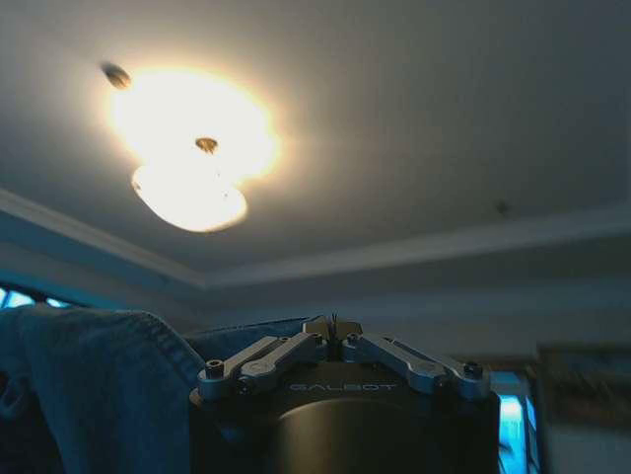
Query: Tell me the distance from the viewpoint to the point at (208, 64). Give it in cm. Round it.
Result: Around 163 centimetres.
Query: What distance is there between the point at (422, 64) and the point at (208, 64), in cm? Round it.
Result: Around 89 centimetres.
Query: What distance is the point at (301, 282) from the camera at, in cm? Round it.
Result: Around 386 centimetres.
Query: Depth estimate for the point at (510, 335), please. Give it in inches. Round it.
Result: Around 129 inches.
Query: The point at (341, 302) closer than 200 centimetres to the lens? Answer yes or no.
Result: No.
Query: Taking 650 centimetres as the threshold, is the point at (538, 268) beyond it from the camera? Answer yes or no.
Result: No.
